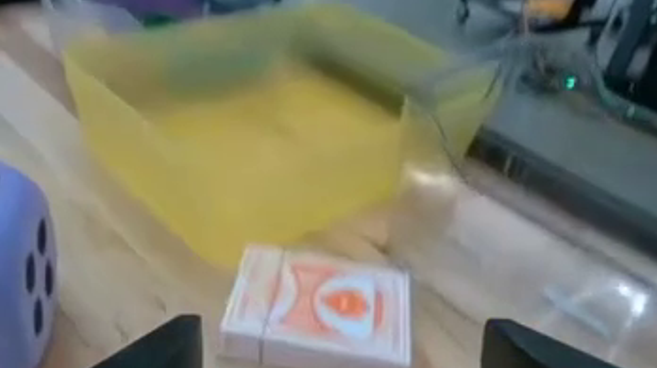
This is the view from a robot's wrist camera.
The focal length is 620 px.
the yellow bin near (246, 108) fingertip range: 41 cm
